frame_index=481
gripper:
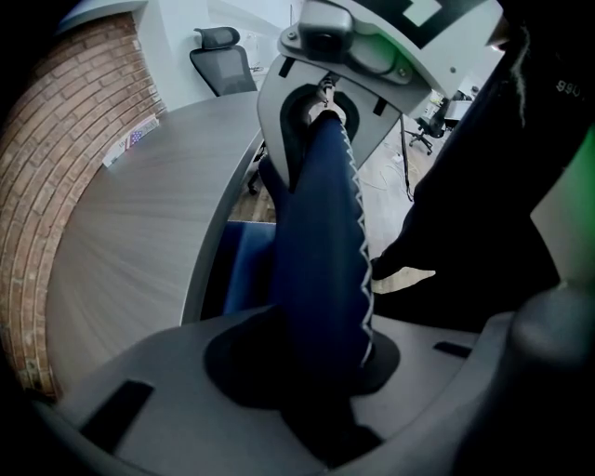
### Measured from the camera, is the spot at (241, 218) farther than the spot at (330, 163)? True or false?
True.

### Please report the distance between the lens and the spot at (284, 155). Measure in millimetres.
105 mm.

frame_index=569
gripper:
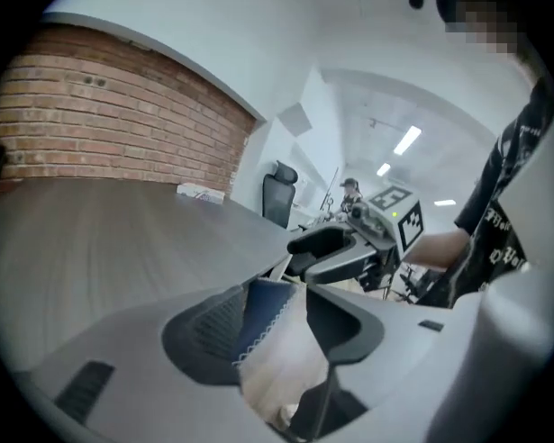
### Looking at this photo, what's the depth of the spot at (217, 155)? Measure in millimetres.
878 mm.

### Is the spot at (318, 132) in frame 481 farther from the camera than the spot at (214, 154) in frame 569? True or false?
False.

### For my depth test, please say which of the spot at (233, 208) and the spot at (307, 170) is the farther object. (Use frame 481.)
The spot at (233, 208).

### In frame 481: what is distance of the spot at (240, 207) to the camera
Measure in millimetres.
1017 mm.

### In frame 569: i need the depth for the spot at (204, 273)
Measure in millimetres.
250 mm.

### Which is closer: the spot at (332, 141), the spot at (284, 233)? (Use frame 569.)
The spot at (284, 233).

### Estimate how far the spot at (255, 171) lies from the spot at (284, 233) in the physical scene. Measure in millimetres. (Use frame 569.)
615 mm.

